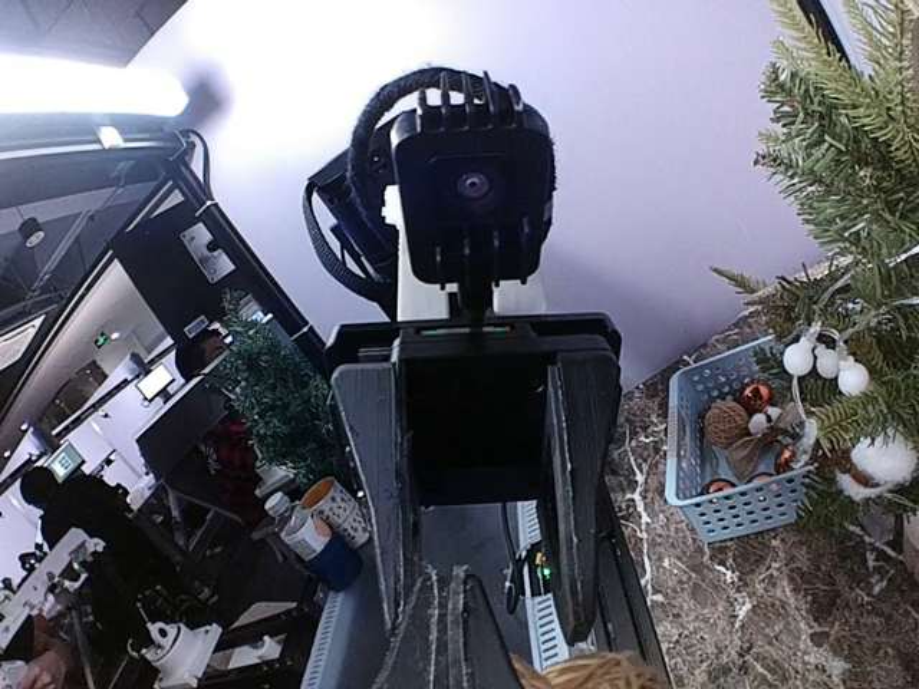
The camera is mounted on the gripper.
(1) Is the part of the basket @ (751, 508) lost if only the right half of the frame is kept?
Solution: no
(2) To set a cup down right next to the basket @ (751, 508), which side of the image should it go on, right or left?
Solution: right
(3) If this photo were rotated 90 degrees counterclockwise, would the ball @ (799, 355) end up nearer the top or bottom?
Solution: top
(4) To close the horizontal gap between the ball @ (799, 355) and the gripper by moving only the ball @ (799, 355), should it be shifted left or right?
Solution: left
